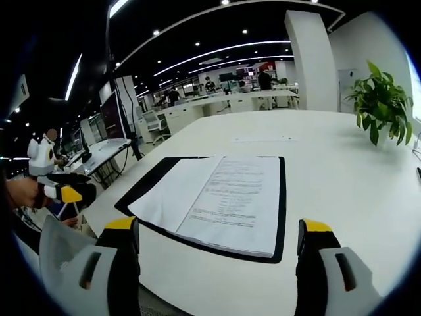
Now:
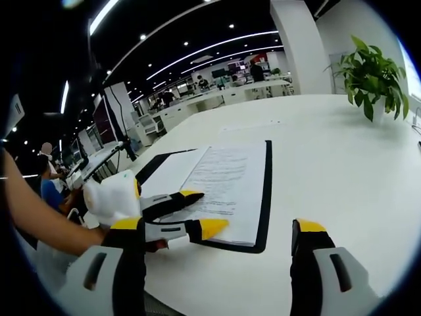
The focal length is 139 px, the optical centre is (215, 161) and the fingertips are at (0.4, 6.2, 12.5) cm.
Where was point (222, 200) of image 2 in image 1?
[241, 213]
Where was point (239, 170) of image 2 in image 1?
[255, 184]
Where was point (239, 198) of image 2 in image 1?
[257, 212]
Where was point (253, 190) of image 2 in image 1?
[270, 205]
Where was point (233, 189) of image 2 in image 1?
[252, 203]
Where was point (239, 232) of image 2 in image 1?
[259, 243]
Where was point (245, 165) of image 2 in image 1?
[262, 180]
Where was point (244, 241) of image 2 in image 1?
[264, 252]
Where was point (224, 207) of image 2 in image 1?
[244, 220]
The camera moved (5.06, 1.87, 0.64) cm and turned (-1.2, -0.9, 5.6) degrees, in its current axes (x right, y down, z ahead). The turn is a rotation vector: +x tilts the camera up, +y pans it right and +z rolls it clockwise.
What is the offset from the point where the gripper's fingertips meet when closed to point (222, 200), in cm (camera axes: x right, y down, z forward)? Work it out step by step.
In image 1: (241, 213)
Lens distortion: too large to triangulate
Estimated depth ~ 24.2 cm
Right of the camera ~ 1.1 cm
Down from the camera ~ 7.0 cm
Offset = (right, down, depth) - fingertips = (1.1, 7.0, 24.2) - (0.4, 6.2, 12.5) = (0.7, 0.8, 11.7) cm
Between the fingers? no
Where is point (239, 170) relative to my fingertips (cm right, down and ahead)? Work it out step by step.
In image 1: (255, 184)
Lens distortion: too large to triangulate
Estimated depth ~ 30.2 cm
Right of the camera = (x - centre x) * depth / focal length = (239 - 215) * 30.2 / 139 = 5.2 cm
Down from the camera = (y - centre y) * depth / focal length = (170 - 161) * 30.2 / 139 = 2.0 cm
Offset = (right, down, depth) - fingertips = (5.2, 2.0, 30.2) - (0.4, 6.2, 12.5) = (4.8, -4.2, 17.7) cm
Between the fingers? no
